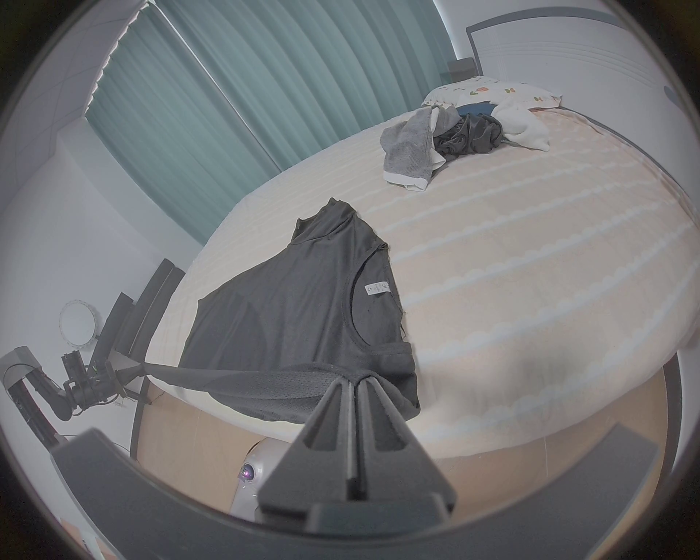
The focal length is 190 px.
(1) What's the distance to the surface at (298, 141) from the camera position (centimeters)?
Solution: Roughly 131.8 cm.
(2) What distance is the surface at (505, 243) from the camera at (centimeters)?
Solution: Approximately 20.9 cm.
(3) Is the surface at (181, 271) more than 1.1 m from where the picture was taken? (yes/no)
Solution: Yes.
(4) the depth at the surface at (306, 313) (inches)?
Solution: Roughly 11.5 in from the viewpoint.
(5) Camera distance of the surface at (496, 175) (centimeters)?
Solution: Estimated at 28.7 cm.
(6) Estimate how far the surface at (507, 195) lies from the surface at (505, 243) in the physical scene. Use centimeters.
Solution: Straight line: 11.8 cm.
